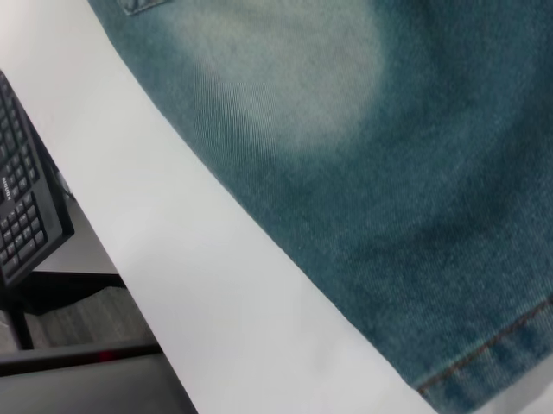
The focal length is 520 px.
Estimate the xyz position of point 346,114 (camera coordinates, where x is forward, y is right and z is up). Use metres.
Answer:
(0.229, 0.028, 0.041)

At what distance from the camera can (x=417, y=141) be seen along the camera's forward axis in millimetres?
211

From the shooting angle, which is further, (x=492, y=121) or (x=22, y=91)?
(x=22, y=91)

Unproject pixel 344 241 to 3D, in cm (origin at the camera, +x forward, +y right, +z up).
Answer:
(21.4, 2.5, -1.4)

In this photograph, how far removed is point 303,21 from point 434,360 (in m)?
0.16

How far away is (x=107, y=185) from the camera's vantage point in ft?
1.02

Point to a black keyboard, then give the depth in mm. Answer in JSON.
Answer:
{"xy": [26, 216], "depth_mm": 623}

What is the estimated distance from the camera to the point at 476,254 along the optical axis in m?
0.19

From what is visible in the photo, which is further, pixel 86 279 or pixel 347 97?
pixel 86 279

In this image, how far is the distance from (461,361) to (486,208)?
0.186 feet

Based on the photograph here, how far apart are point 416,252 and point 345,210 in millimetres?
35

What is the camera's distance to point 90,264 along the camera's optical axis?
28.19 inches

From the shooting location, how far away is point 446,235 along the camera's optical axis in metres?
0.20

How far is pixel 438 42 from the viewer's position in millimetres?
211

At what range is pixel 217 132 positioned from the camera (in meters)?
0.26

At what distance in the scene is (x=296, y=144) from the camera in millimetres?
239

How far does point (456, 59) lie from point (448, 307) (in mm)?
96

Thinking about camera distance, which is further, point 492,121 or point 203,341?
point 203,341
